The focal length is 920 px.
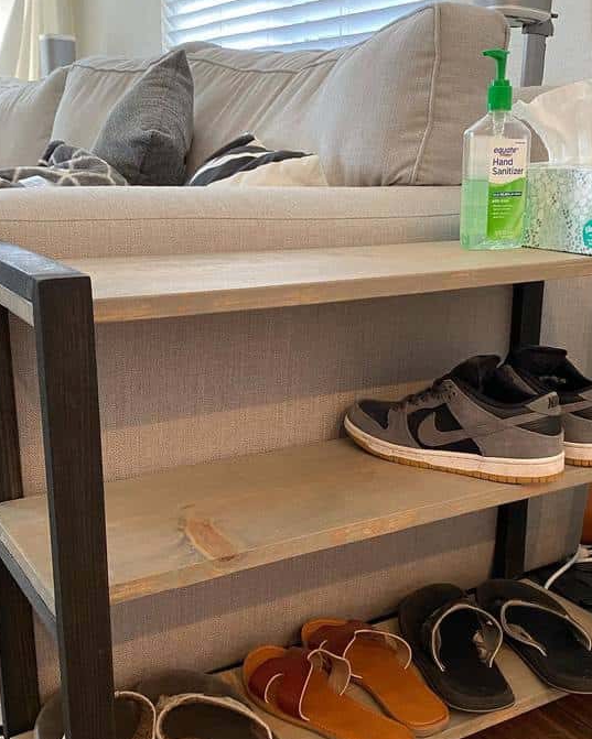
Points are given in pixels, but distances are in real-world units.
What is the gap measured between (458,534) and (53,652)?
23.7 inches

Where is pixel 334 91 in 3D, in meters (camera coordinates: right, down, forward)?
(0.06, -0.43, 1.47)

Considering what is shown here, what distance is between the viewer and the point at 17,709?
1009 millimetres

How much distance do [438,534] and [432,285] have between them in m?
0.55

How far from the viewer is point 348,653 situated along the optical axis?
1.15 meters

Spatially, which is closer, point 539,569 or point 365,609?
point 365,609

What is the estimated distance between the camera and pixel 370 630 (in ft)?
3.80

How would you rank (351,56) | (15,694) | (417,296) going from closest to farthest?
1. (15,694)
2. (417,296)
3. (351,56)

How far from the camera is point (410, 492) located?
38.5 inches

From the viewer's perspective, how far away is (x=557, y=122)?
3.68ft

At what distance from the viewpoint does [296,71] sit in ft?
5.96

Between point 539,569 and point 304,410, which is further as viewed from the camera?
point 539,569

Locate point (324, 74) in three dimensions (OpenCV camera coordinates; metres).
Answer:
(0.05, -0.54, 1.73)

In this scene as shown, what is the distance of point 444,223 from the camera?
3.95 ft

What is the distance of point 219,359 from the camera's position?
1.06m

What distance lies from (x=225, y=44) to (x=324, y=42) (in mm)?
615

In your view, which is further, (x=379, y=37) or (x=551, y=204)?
(x=379, y=37)

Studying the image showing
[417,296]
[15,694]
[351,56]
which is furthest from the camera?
[351,56]

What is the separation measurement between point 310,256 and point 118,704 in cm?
54

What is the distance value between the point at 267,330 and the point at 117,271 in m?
0.27

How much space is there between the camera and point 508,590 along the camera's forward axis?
51.0 inches

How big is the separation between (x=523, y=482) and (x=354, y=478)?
0.63 feet

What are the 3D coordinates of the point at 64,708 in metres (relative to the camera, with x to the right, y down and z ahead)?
(-0.19, 0.28, 0.75)
